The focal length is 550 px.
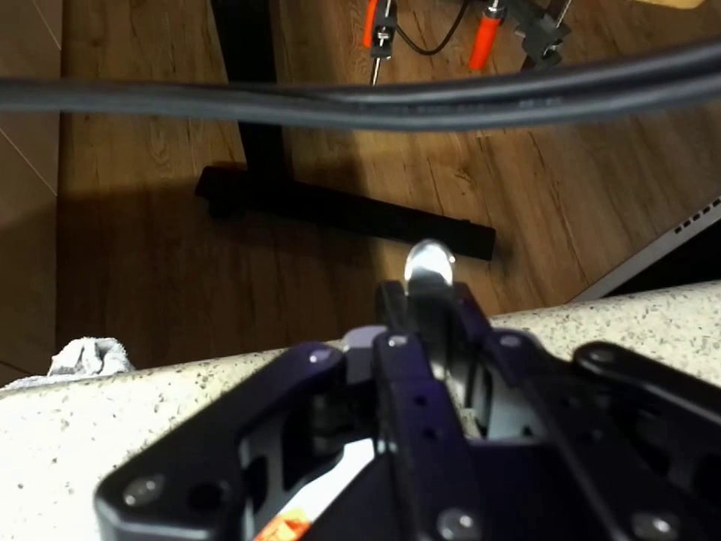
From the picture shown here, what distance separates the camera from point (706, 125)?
1446 mm

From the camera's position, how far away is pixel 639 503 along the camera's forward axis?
7.5 cm

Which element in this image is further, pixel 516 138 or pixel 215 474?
pixel 516 138

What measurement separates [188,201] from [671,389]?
124.8 cm

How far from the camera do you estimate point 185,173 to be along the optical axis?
128.5 cm

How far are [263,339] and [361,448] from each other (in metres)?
0.897

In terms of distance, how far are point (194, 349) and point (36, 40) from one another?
729 millimetres

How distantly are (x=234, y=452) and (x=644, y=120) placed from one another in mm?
1589

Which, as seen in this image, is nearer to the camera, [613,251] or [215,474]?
[215,474]

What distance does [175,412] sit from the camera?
0.290m

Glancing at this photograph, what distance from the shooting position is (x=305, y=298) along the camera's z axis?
1.197 meters

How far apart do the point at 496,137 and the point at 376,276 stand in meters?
0.489

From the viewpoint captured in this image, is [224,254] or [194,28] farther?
[194,28]

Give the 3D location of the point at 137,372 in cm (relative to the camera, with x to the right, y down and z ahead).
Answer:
(-12.4, 5.7, 29.9)

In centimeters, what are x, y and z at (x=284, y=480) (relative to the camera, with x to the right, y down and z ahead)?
(-1.6, 4.4, 11.3)

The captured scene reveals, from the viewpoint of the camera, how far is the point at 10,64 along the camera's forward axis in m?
0.974

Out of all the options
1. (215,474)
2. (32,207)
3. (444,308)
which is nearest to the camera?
(215,474)

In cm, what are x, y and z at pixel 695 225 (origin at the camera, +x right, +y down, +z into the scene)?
(28.6, -3.9, 49.1)

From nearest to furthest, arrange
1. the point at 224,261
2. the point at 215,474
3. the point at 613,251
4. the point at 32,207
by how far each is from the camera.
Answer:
1. the point at 215,474
2. the point at 32,207
3. the point at 224,261
4. the point at 613,251

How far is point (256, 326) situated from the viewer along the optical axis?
116.3cm

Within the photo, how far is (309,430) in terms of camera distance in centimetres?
12.0

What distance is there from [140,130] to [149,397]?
1.185m

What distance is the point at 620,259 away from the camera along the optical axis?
4.228 ft
